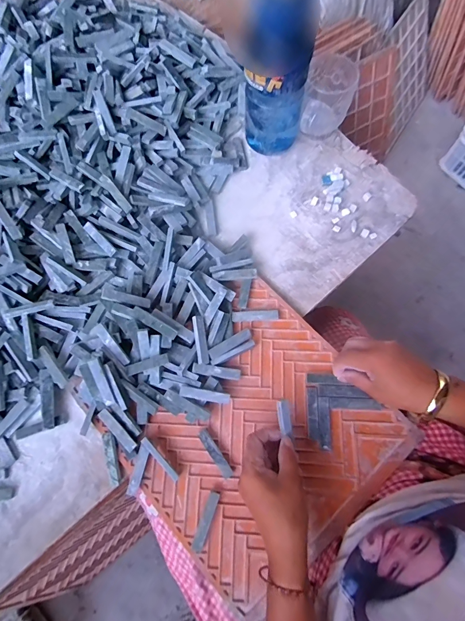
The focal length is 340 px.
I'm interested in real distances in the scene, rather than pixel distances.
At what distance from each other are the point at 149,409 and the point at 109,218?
0.915 ft

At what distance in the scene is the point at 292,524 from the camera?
0.319 meters

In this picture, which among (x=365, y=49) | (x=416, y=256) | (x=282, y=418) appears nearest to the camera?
(x=282, y=418)

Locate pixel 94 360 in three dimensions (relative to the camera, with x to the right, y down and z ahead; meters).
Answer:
(-0.167, 0.060, 0.409)

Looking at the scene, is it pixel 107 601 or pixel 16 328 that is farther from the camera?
pixel 107 601

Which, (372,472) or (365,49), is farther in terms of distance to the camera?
(365,49)

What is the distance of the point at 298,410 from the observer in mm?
430

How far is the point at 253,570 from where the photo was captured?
38.4 cm

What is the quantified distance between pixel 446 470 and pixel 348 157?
18.24 inches

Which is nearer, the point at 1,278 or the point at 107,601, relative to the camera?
the point at 1,278

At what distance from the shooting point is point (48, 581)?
57.4 centimetres

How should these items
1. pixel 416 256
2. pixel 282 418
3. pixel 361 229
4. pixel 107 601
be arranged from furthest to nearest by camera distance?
1. pixel 416 256
2. pixel 107 601
3. pixel 361 229
4. pixel 282 418

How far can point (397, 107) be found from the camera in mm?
994

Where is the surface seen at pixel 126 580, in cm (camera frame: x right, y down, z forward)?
(-23.0, 58.2, 72.9)

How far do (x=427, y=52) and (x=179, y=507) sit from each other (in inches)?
53.90

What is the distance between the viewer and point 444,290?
36.94 inches

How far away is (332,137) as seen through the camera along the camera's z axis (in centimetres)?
55.0

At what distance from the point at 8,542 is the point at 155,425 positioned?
20.6 cm

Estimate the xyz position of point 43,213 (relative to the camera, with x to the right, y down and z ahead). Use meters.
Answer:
(-0.279, -0.144, 0.498)

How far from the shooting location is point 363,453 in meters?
0.412

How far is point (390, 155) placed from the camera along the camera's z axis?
3.591ft

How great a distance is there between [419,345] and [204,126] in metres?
0.763

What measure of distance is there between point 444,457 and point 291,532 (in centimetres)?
22.2
